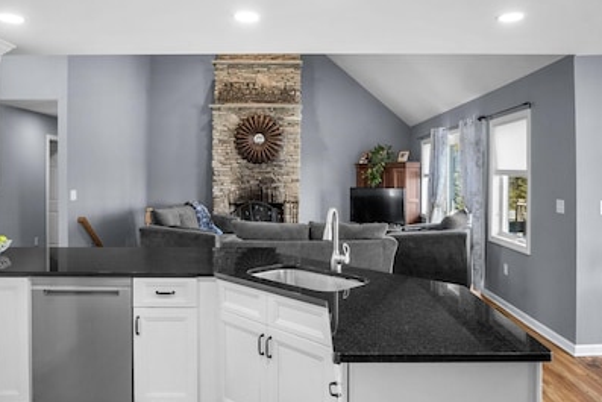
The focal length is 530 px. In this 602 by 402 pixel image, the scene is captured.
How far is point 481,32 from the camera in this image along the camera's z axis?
3431mm

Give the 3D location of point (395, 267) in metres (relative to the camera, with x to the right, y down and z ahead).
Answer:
(0.96, 0.68, 5.40)

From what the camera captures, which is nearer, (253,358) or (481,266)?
(253,358)

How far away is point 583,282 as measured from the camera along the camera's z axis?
4086mm

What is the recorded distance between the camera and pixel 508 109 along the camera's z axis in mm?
5291

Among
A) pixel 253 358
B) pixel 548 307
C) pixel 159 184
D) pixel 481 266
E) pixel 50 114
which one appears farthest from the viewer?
pixel 159 184

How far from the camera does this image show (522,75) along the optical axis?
505cm

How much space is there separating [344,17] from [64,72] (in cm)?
422

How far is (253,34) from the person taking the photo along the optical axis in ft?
11.6

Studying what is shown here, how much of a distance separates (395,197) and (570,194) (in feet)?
13.9

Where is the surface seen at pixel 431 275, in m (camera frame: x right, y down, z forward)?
(1.34, 0.76, 5.42)

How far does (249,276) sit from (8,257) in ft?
5.96

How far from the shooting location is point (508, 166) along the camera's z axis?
570cm

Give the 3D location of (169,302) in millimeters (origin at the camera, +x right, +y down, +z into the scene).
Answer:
(-718, 556, 2905)

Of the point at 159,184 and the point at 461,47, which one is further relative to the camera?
the point at 159,184

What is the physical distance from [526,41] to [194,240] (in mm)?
3656

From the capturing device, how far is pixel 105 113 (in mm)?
7193

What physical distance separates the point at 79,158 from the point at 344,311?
5.42 m

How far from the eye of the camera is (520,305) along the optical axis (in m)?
5.07

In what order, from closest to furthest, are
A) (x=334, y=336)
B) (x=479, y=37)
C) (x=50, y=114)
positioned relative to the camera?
1. (x=334, y=336)
2. (x=479, y=37)
3. (x=50, y=114)

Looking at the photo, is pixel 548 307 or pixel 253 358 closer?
pixel 253 358

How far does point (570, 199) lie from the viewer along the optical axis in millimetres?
4199

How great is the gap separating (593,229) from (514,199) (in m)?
1.59
